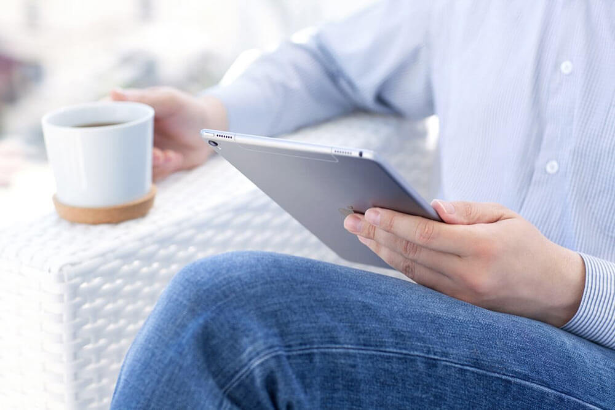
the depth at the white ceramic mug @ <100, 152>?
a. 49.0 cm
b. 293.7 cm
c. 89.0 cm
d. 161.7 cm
c
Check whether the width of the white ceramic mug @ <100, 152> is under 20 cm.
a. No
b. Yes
b
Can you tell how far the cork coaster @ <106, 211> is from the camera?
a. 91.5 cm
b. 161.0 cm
a
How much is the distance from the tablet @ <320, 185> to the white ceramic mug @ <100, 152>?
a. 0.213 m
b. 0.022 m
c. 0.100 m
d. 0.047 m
a
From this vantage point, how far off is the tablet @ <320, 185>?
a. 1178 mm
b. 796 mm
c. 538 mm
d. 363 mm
b
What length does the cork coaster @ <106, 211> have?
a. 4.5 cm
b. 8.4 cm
b
